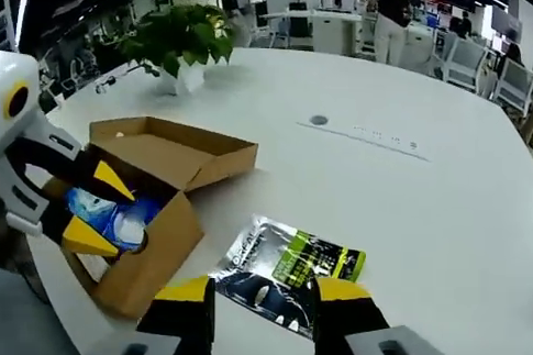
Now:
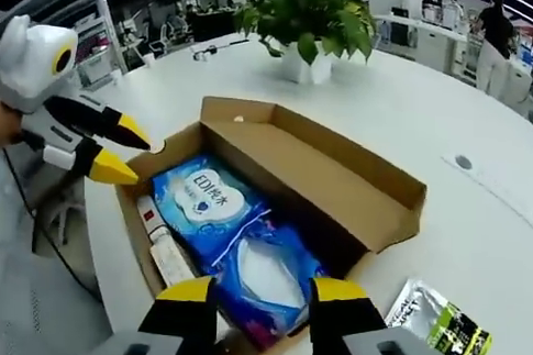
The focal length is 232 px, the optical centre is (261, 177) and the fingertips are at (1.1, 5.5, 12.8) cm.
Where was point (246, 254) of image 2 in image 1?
[121, 221]
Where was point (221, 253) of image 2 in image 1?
[106, 225]
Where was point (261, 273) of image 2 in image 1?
[129, 229]
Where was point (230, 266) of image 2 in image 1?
[109, 231]
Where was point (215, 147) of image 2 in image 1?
[103, 159]
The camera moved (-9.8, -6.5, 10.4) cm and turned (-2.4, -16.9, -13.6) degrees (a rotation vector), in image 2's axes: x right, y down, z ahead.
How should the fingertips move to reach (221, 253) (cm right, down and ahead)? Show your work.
Match in image 1: (106, 225)
Lens distortion: noticeable, but triangulation still works here
Corrected for the turn = (106, 225) rotated by (2.4, 16.9, 13.6) degrees = (186, 184)
Disparity in y = 184 - 253 = -69 px
Pixels from centre = 184 - 177 = 7 px
Depth = (focal length × move down - pixels from centre × move ahead) / disparity = (232 × (-6.5) - 7 × 10.4) / (-69) = (-1508 - 72.8) / (-69) = -1580.8 / (-69) = 22.9 cm
Right of the camera ≈ -4.2 cm
Down from the camera ≈ 7.9 cm
From the fingertips = (right, down, depth) - fingertips = (-4.2, 7.9, 22.9) - (1.1, 5.5, 12.8) = (-5.3, 2.4, 10.1) cm
Between the fingers? no
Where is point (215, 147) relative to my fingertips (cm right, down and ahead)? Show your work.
Match in image 1: (103, 159)
Lens distortion: too large to triangulate
Estimated depth ≈ 32.5 cm
Right of the camera = (x - centre x) × depth / focal length = (215 - 261) × 32.5 / 232 = -6.4 cm
Down from the camera = (y - centre y) × depth / focal length = (147 - 177) × 32.5 / 232 = -4.2 cm
From the fingertips = (right, down, depth) - fingertips = (-6.4, -4.2, 32.5) - (1.1, 5.5, 12.8) = (-7.5, -9.7, 19.7) cm
Between the fingers? no
